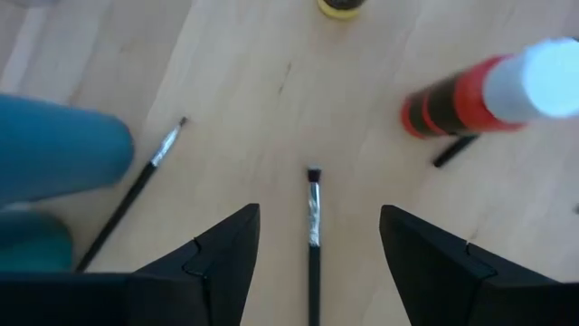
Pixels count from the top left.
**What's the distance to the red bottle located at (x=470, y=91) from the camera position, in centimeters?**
Around 12.4 cm

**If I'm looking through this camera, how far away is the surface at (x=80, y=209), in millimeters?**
Around 193 mm

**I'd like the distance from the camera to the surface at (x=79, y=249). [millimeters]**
Around 193 mm

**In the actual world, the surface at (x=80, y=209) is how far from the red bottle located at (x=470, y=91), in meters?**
Around 0.236 m

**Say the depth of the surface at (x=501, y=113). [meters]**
Around 0.112 m

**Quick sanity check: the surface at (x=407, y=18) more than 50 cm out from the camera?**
No

